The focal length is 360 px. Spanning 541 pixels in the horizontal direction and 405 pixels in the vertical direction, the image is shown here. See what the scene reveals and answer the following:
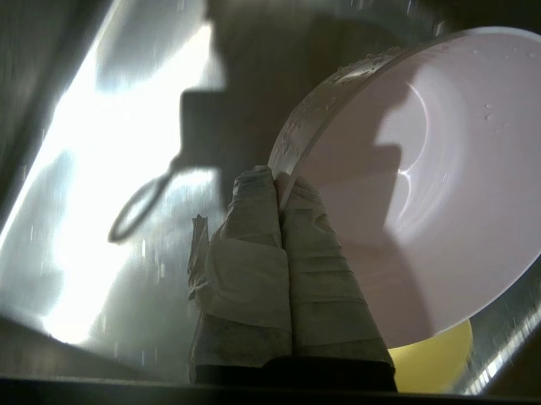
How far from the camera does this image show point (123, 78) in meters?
0.25

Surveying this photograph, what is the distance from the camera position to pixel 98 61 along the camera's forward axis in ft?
0.81

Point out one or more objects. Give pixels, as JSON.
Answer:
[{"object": "pale pink bowl", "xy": [440, 179]}]

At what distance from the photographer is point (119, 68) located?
25.0 cm

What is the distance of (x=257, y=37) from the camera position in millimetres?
261

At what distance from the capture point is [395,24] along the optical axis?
0.908ft
